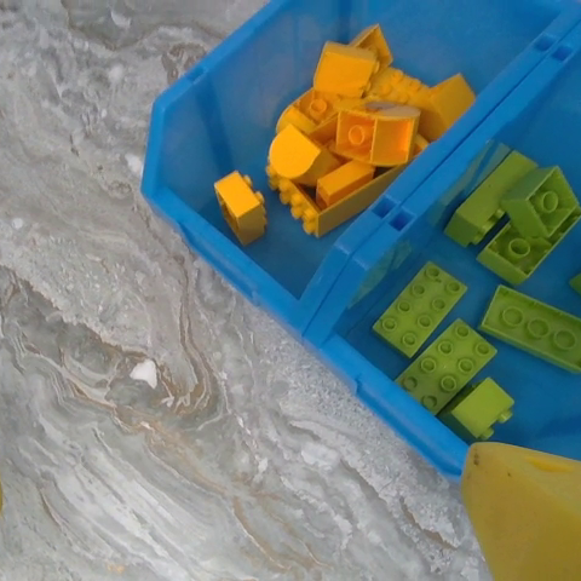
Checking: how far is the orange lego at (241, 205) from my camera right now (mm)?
320
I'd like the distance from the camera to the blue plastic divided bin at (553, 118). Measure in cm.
30.5
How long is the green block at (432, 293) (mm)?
63
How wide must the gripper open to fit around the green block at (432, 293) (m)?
0.031
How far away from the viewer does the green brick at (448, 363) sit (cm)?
30.2
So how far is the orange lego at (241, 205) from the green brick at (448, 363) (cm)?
17.0
